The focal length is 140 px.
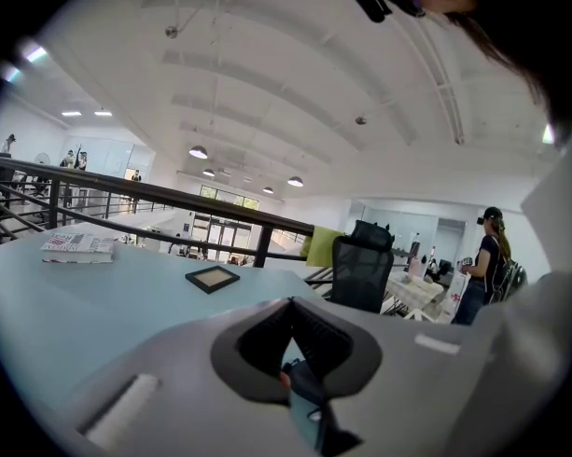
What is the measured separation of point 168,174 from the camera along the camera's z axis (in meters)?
4.345

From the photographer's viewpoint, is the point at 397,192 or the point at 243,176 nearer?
the point at 397,192

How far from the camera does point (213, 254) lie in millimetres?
5216

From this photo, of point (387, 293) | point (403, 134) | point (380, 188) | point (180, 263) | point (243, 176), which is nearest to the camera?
point (180, 263)

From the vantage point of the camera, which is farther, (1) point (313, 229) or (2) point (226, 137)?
(2) point (226, 137)

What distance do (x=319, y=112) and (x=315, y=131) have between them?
2.330 ft

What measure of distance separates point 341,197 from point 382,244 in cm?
359.3

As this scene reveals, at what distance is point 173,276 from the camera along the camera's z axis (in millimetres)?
348

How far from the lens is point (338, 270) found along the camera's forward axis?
83.1 centimetres

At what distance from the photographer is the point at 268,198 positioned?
6430 millimetres

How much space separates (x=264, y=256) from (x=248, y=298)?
0.403 metres

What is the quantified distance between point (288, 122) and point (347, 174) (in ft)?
7.613

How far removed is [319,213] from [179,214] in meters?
5.795

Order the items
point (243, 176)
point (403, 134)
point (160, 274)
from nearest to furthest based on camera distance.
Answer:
point (160, 274)
point (403, 134)
point (243, 176)

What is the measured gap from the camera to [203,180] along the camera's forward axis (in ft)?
18.142

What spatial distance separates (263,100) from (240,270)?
3.849 m

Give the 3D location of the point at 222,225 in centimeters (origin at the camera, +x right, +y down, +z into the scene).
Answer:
(-302.5, -16.0, 637.3)

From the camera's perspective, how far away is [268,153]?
191.75 inches

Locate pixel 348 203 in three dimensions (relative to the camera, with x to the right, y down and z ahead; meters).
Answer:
(1.980, -0.789, 4.211)

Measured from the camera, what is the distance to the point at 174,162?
183.07 inches

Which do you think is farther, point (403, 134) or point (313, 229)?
point (403, 134)

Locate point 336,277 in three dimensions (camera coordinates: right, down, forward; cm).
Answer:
(31.4, 30.6, 82.1)

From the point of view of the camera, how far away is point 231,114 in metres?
3.156
